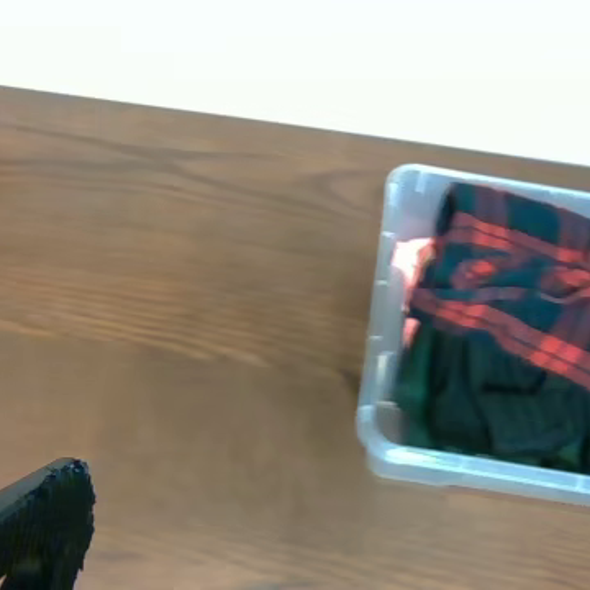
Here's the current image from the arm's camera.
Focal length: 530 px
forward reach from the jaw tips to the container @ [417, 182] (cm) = 42.4
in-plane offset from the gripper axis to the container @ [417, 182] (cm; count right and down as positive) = (7.6, 5.2)
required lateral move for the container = right
